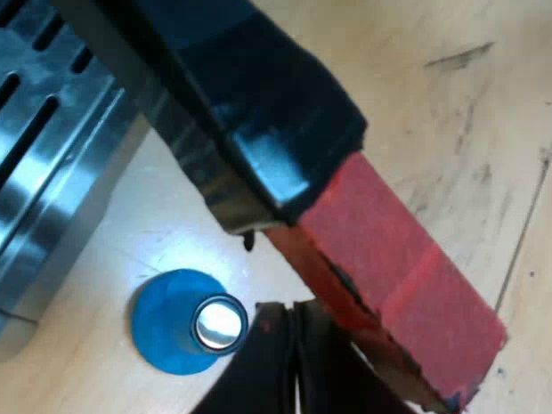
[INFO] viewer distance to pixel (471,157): 35.9 cm.
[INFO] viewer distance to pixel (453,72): 36.7 cm.
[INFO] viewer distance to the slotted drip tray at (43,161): 20.6 cm.
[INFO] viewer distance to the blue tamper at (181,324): 21.5 cm.
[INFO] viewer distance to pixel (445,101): 36.0 cm.
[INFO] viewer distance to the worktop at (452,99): 36.2 cm.
